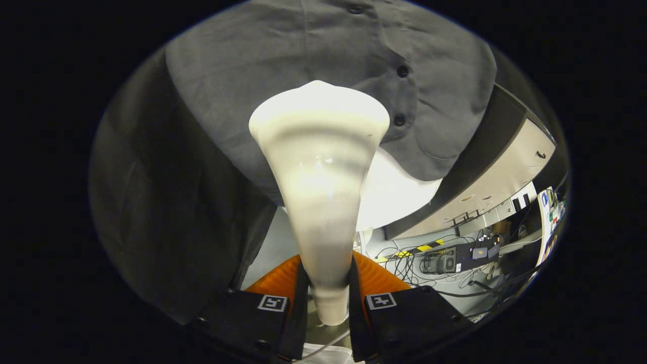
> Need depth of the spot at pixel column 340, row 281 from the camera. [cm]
Roughly 10.1cm
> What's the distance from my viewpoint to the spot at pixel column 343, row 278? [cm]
Roughly 10.2cm
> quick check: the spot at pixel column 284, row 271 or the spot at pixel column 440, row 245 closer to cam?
The spot at pixel column 284, row 271
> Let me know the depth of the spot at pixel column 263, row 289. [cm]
Roughly 7.4cm
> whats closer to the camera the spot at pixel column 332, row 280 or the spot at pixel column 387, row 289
The spot at pixel column 387, row 289
